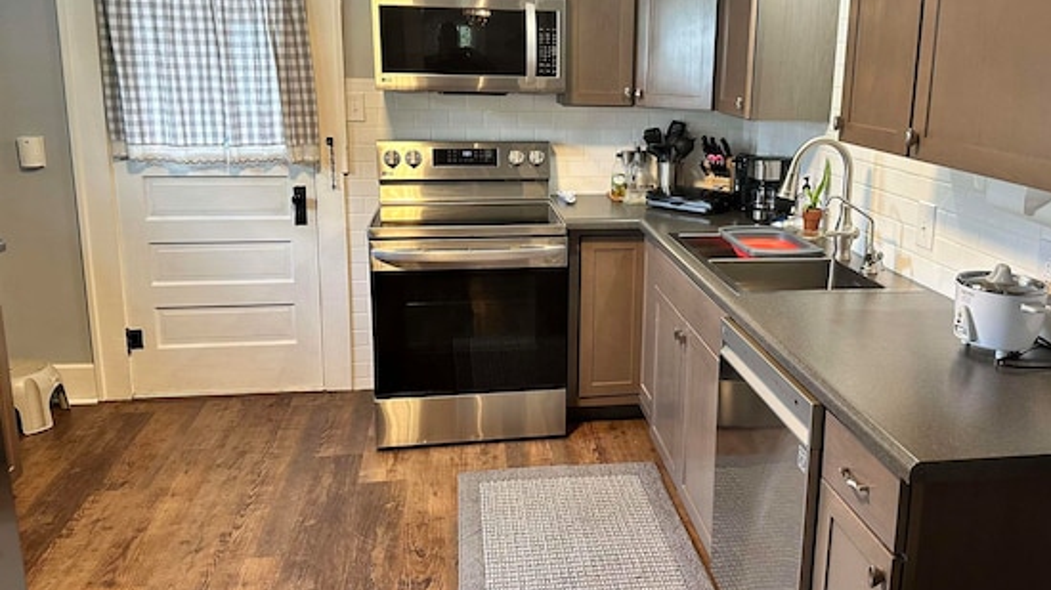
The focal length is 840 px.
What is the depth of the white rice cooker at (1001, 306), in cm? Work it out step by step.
Endpoints: (952, 311), (1050, 311)
Physical size ≈ 20.8 cm
Size in the image = 1050 − 952 = 98 px
Depth = focal length × physical size ÷ size in the image = 840 × 20.8 ÷ 98 = 178.3 cm
